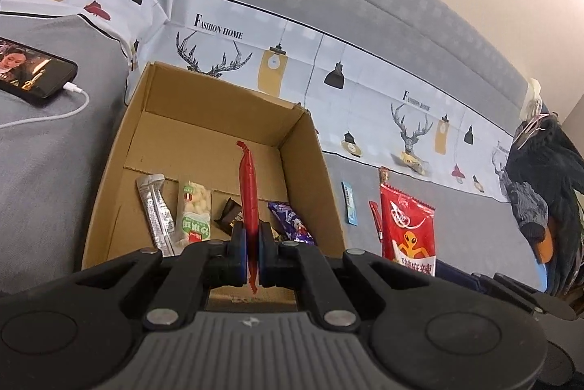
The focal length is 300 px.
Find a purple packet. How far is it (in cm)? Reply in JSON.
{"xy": [290, 221], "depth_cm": 43.2}
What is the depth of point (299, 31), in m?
0.694
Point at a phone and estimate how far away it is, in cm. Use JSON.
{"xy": [20, 70], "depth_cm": 26.1}
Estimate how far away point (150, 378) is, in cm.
4.0
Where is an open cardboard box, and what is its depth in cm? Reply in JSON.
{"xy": [213, 111], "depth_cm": 52.2}
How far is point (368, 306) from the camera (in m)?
0.071
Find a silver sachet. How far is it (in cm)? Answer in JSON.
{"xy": [158, 212], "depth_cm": 38.0}
